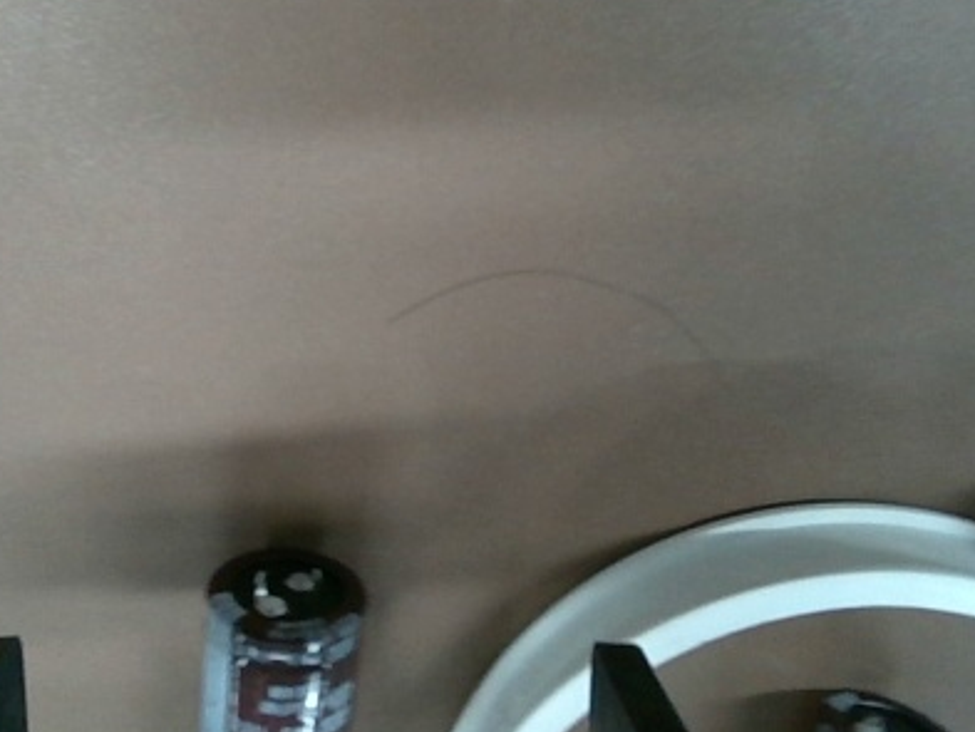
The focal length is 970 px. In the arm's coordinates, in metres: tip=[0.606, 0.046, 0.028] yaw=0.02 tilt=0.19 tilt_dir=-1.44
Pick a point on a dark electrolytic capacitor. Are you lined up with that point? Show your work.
Dark electrolytic capacitor: at (286, 606)
Going straight down, the gripper lands at: (308, 669)
Gap right in the picture ≈ -0.005 m
Gap up in the picture ≈ 0.008 m
Picture right, in the arm's axes = (cos(yaw), sin(yaw)) = (cos(0.02), sin(0.02)) = (1.000, 0.020)
Picture up, in the arm's axes = (-sin(yaw), cos(yaw)) = (-0.020, 1.000)
Move = gap right × picture right + gap up × picture up = -0.005 × (1.000, 0.020) + 0.008 × (-0.020, 1.000) = (-0.005, 0.008) m
Target = tip + move = (0.606, 0.046) + (-0.005, 0.008) = (0.601, 0.054) m
Length of the move = √((-0.005)² + 0.008²) = 0.009 m
Lined up (within 0.02 m)? 0.009 < 0.02, so yes
